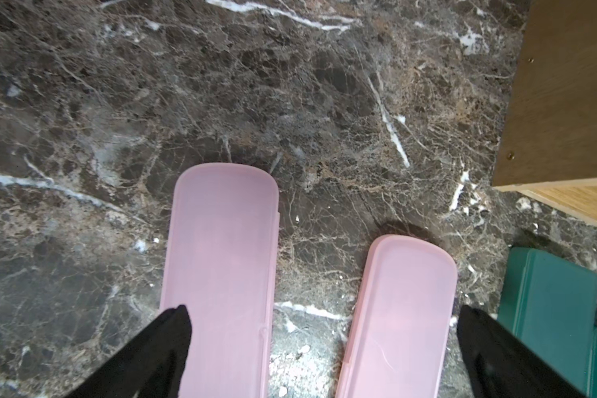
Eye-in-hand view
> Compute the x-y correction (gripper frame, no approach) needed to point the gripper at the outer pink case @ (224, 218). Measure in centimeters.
left: 7.4, down: 2.8
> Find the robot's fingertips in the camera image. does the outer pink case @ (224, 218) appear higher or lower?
Higher.
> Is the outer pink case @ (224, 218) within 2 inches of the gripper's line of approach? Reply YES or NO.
NO.
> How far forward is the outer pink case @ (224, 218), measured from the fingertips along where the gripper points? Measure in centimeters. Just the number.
9.4
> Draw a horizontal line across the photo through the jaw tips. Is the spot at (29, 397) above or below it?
Below.
